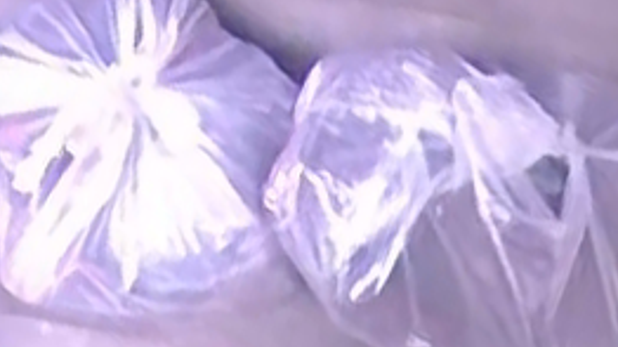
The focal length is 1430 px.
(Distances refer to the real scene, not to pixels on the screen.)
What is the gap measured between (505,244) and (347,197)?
0.14 metres

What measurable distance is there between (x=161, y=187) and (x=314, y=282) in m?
0.14

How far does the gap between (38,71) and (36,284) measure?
18.1cm

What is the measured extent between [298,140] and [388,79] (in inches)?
3.52

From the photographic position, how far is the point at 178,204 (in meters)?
1.14

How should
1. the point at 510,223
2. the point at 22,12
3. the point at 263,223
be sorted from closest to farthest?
the point at 510,223 < the point at 263,223 < the point at 22,12

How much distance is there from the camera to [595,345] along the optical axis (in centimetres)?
106.8

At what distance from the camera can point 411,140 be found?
1102 mm

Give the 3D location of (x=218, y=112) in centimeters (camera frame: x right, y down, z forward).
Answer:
(-7.4, -5.0, 117.8)

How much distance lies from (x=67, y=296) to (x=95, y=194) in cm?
10.0

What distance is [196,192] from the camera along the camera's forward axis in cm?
114.3

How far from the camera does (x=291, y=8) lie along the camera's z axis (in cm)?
134.0

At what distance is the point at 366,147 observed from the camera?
1104 millimetres

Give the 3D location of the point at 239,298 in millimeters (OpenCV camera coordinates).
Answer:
(-57, 103, 1189)

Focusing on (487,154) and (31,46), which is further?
(31,46)

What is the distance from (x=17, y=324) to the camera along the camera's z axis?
1.21 metres

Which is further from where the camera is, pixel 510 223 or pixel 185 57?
pixel 185 57

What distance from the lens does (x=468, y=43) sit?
124.0 cm

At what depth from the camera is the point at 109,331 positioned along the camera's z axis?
1196 mm

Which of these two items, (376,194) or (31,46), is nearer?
(376,194)

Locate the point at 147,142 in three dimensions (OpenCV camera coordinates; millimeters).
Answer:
(-128, -24, 1153)

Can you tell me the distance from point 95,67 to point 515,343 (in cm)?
41.4

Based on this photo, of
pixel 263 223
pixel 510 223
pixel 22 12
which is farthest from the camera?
pixel 22 12
